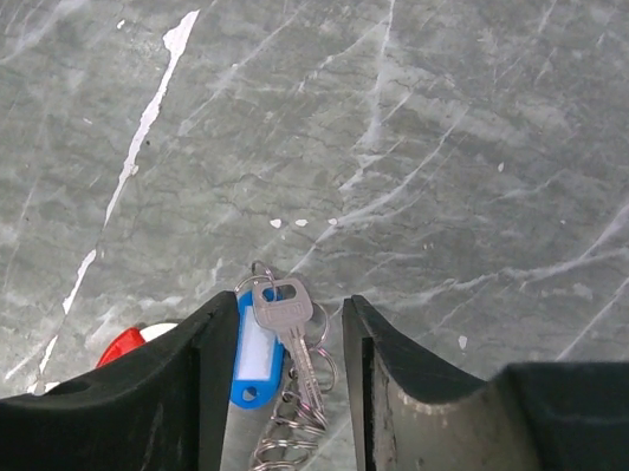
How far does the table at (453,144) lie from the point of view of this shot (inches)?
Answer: 7.8
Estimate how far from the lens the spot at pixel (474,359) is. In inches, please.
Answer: 7.7
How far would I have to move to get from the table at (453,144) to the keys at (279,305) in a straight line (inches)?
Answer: 3.9
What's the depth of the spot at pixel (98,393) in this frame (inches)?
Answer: 2.8
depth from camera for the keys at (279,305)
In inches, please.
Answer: 7.4
